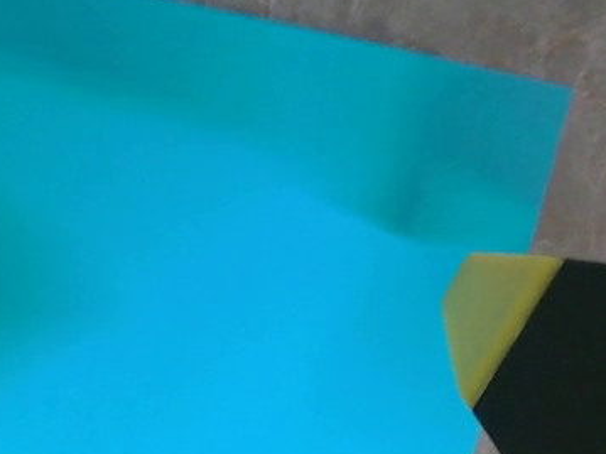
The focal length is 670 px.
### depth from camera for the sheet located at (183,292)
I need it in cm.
Its depth is about 13.2 centimeters.

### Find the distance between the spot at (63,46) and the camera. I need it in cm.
I'd estimate 10.5 centimeters.

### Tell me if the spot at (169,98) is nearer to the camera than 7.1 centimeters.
No

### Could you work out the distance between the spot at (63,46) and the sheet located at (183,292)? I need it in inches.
Just about 2.0 inches.

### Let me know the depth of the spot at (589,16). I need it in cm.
20.9 centimeters from the camera.

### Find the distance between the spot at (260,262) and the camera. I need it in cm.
About 14.4 centimeters from the camera.

